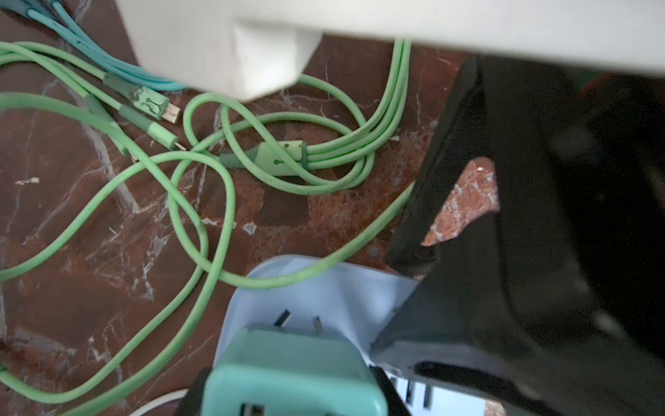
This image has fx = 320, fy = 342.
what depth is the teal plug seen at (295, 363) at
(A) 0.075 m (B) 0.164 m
A
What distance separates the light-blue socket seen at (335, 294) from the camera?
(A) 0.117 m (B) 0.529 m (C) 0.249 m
A
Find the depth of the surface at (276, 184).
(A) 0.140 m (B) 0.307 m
A
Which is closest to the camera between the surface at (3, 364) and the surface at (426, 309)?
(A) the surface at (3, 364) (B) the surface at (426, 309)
B
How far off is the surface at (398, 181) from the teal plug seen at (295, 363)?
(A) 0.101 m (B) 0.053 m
A
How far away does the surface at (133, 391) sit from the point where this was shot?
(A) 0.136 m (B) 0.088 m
A
